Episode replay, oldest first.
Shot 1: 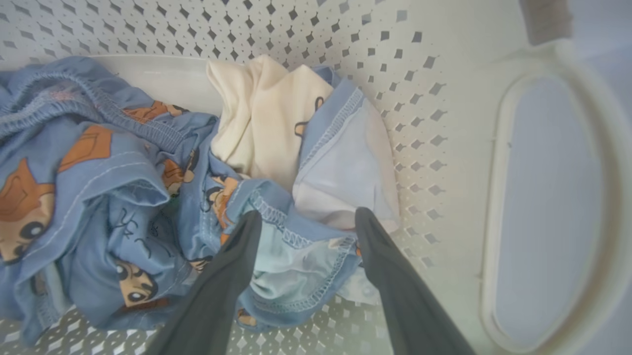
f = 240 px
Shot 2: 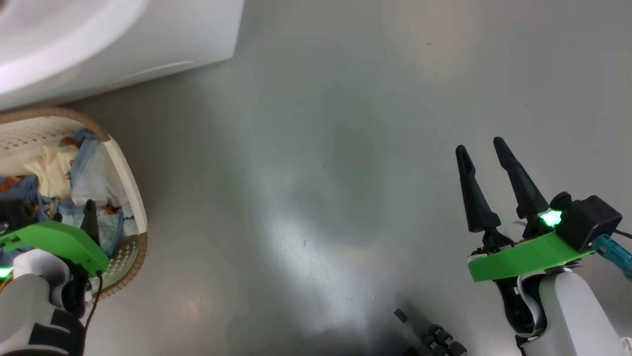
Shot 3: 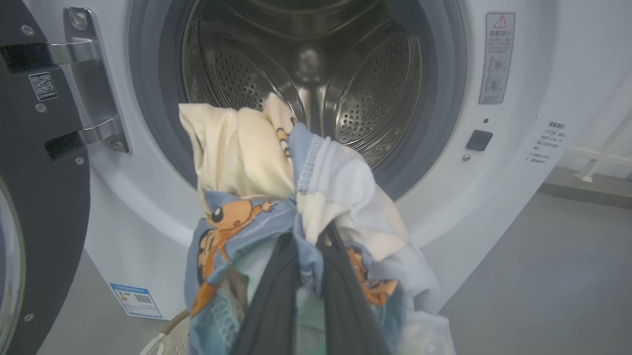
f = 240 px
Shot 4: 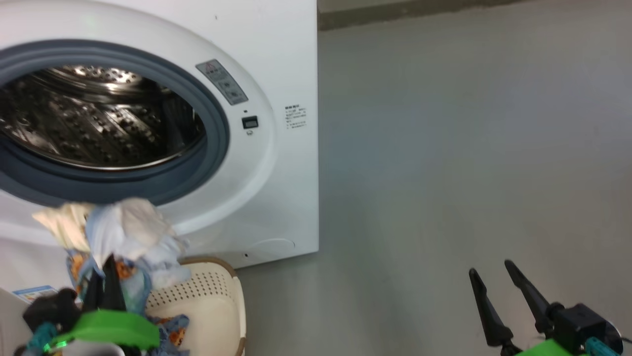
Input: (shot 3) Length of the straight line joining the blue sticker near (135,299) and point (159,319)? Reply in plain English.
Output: Point (159,319) lies at a distance from the blue sticker near (135,299) of about 0.063 m.
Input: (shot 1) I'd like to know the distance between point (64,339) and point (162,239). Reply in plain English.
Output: Point (64,339) and point (162,239) sit about 0.091 m from each other.
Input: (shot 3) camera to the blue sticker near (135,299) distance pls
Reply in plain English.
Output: From where the picture was taken, the blue sticker near (135,299) is about 0.391 m away.
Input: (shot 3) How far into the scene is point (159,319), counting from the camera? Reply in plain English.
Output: The depth at point (159,319) is 0.422 m.
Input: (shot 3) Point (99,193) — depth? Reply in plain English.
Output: The depth of point (99,193) is 0.273 m.
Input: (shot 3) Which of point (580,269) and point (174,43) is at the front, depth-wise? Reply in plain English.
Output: Weighing point (580,269) against point (174,43) for camera distance, the nearer is point (174,43).
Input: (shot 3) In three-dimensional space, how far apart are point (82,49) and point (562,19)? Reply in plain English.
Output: The distance of point (82,49) from point (562,19) is about 0.395 m.
